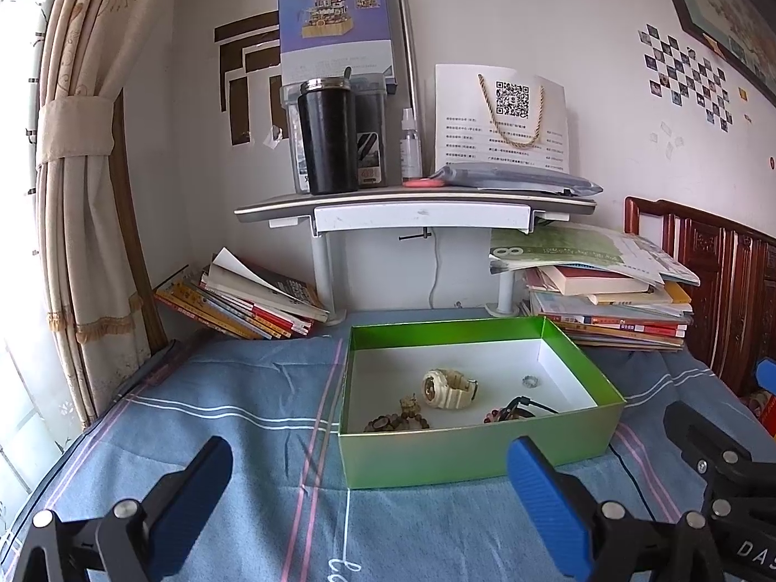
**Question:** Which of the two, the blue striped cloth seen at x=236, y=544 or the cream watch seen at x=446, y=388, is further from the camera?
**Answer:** the cream watch

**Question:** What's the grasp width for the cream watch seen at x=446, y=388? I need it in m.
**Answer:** 0.066 meters

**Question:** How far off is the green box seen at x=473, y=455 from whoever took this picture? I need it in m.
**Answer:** 0.274 meters

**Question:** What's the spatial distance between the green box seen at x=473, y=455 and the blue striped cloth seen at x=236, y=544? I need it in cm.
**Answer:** 22.2 centimeters

